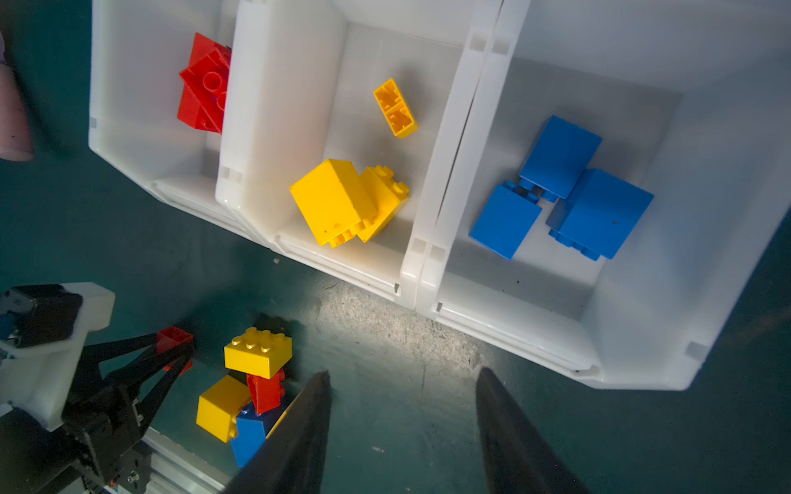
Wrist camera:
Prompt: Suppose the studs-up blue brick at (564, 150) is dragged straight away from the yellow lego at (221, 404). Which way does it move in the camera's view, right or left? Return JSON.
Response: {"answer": "right"}

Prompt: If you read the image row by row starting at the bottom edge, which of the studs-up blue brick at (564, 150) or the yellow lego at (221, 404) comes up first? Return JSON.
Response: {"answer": "the yellow lego"}

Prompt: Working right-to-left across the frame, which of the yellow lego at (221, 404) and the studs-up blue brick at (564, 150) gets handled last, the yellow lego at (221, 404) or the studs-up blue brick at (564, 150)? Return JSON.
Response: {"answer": "the yellow lego"}

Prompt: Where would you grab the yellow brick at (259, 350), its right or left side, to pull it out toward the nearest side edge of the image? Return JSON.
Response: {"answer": "left"}

